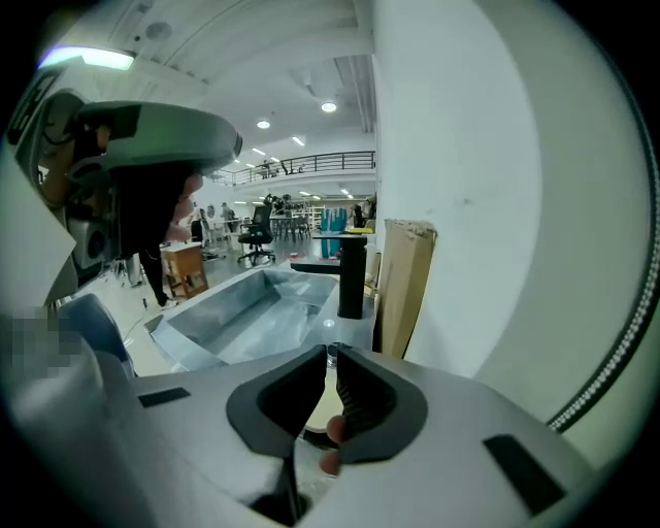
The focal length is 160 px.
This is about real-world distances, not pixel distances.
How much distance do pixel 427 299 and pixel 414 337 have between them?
0.163ft

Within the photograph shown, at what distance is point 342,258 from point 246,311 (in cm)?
46.0

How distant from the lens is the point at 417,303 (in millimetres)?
142

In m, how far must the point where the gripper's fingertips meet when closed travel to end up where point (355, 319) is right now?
0.237

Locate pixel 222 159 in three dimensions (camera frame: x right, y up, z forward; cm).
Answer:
(-7.0, 6.9, 7.8)

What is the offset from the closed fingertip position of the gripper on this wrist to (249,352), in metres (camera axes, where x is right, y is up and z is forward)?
(-0.214, -0.187, 0.259)

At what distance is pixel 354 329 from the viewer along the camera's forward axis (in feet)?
0.965

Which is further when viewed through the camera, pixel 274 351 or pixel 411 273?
pixel 274 351

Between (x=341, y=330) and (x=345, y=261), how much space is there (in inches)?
5.36

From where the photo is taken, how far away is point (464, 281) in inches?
2.95

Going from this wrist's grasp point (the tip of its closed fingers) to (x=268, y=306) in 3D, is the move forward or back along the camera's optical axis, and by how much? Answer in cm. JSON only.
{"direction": "forward", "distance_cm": 47.9}

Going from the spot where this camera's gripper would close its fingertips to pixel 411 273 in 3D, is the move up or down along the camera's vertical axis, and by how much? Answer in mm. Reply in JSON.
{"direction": "up", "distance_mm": 44}

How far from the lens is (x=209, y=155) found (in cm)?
6.7

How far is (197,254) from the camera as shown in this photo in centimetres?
177.4

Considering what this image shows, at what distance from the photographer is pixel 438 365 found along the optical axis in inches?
3.33

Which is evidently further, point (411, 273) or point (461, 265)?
point (411, 273)

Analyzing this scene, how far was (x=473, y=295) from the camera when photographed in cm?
6.5

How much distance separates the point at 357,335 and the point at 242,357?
31.1 cm

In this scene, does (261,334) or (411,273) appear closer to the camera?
(411,273)

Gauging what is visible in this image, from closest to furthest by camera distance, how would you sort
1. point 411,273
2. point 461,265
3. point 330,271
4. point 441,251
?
1. point 461,265
2. point 441,251
3. point 411,273
4. point 330,271

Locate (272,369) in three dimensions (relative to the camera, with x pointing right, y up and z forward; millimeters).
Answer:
(-27, -49, 63)

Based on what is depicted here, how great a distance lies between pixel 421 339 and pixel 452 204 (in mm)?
121

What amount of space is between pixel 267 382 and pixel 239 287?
56.7 centimetres

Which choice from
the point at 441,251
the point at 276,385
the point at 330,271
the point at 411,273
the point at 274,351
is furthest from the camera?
the point at 274,351

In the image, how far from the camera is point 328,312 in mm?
349

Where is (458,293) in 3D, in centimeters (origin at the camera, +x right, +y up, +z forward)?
(8.0, -1.8, 8.0)

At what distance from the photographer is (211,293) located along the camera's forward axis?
16.65 inches
